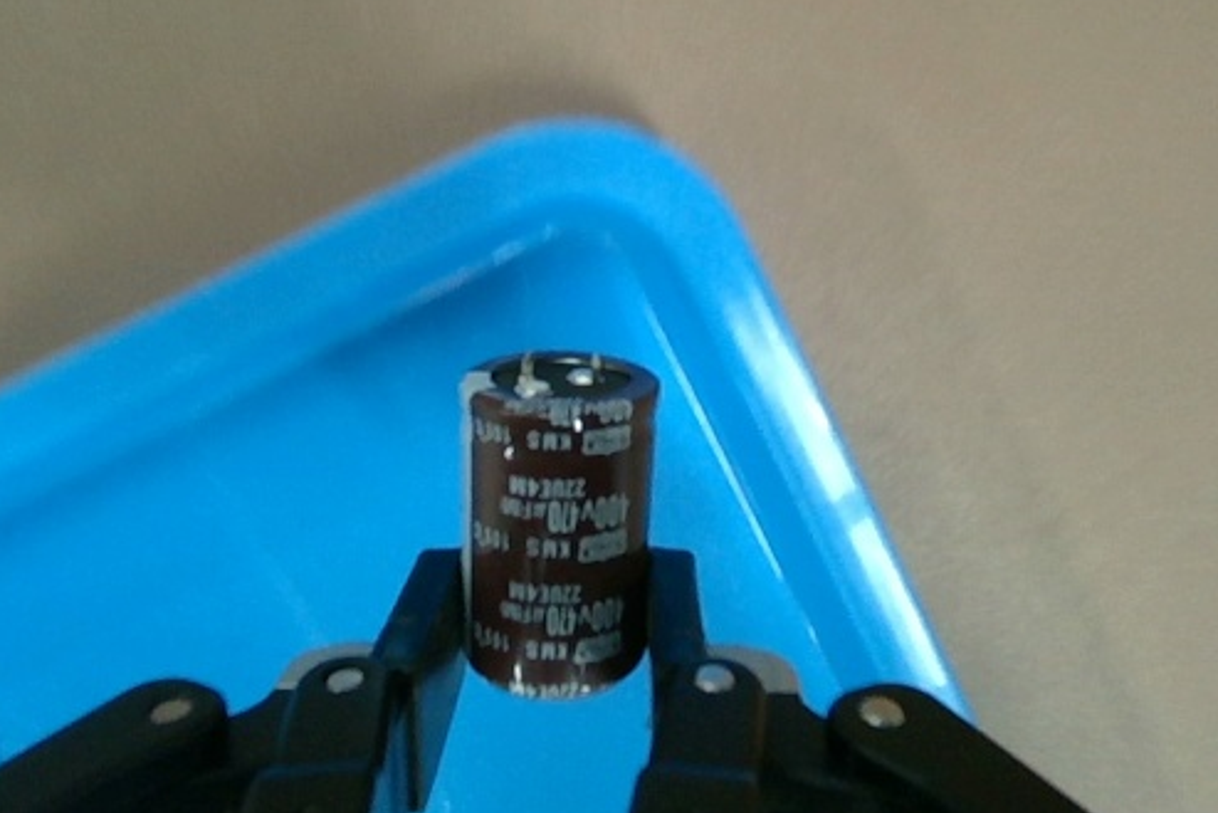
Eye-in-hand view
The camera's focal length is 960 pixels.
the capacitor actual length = 52 millimeters
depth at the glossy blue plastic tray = 186 millimeters
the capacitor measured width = 27 millimeters
